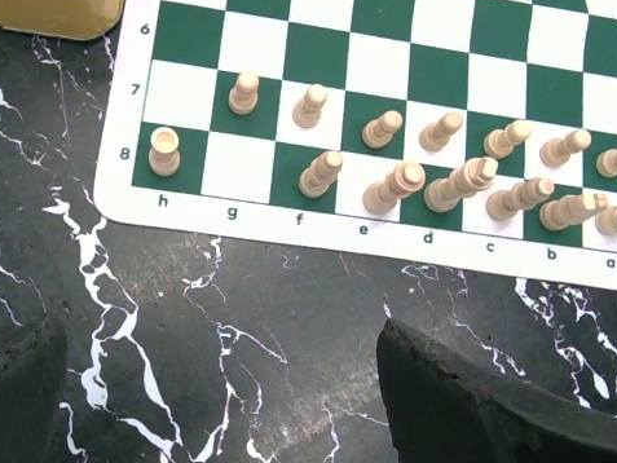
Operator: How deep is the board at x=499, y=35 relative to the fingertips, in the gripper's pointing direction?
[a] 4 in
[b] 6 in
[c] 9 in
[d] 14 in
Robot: [c]
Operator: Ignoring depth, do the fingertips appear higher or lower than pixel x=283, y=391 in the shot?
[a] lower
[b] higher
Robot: [b]
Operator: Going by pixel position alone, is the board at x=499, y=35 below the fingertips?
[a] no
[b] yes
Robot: [a]
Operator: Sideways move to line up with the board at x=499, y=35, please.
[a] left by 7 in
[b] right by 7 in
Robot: [b]
